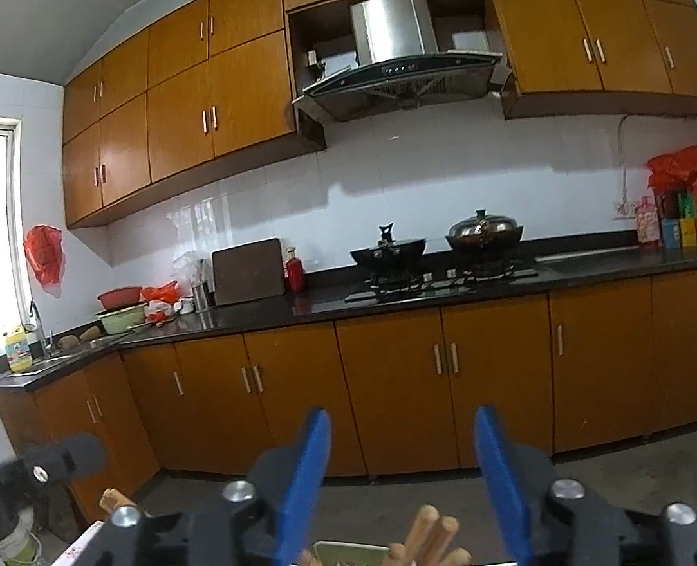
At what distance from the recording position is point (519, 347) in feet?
4.089

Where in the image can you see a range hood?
(399, 54)

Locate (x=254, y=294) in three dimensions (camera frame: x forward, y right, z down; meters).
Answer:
(1.992, -0.483, 0.055)

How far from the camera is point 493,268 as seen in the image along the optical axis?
146.9 cm

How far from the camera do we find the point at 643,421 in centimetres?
114.9

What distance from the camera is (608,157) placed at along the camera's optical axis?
1.545m

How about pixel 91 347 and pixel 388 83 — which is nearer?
pixel 388 83

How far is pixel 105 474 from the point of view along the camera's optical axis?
1.385 meters

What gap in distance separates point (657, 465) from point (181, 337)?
198.5 cm

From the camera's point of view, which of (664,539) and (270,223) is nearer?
(664,539)

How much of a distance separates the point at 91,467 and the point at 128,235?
8.386ft

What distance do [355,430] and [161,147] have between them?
157.4 centimetres

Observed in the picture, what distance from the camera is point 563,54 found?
1231 mm

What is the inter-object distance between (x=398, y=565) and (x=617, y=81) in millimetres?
1772

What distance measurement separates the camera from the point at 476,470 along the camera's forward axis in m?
1.398

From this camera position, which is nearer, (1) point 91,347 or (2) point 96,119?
(1) point 91,347

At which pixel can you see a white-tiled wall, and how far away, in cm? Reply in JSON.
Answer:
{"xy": [437, 202], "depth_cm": 178.5}

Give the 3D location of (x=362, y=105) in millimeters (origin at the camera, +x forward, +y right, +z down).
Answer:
(1648, 40, -797)

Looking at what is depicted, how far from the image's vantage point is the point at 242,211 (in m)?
2.043
